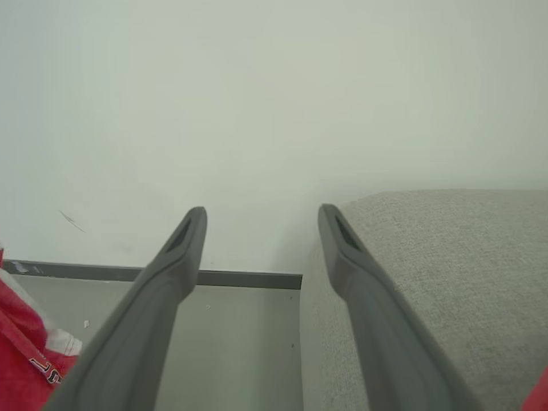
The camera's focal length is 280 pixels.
[INFO] depth of the pale wall at (248,114) (mm): 377
[INFO] point (492,141) range from camera (mm): 391
[INFO] point (198,312) distance from viewpoint (mm): 551
